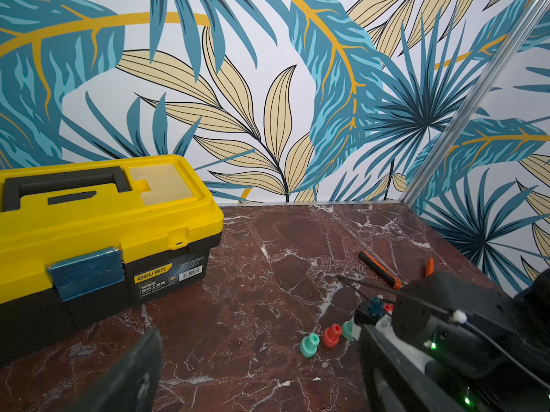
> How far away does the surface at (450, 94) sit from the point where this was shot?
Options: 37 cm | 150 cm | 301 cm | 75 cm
75 cm
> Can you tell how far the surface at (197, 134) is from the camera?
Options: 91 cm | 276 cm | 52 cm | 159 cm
52 cm
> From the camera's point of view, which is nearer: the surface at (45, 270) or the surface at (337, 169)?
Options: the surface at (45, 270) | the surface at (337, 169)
the surface at (45, 270)
